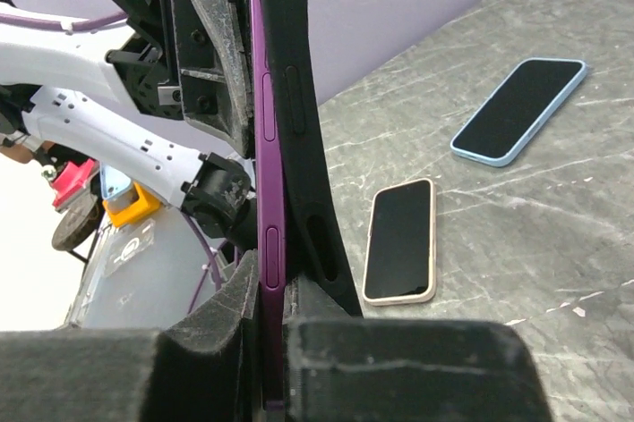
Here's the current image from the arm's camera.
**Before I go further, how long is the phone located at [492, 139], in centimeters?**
15.4 centimeters end to end.

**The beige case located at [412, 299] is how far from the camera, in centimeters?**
The camera is 37.2 centimeters from the beige case located at [412, 299].

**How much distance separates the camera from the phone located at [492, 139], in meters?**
It's about 0.424 meters away.

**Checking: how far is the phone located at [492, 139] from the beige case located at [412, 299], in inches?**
~7.9 inches

